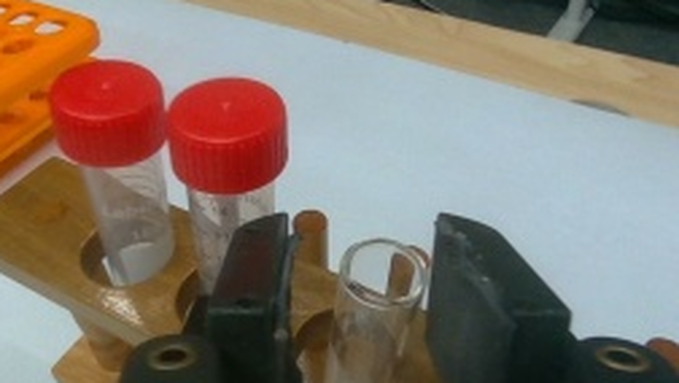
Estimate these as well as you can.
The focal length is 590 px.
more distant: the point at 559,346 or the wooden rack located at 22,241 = the wooden rack located at 22,241
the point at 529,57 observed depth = 40.0 centimetres
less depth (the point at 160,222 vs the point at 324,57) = the point at 160,222
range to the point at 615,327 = 22.1 centimetres
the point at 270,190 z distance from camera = 9.9 centimetres
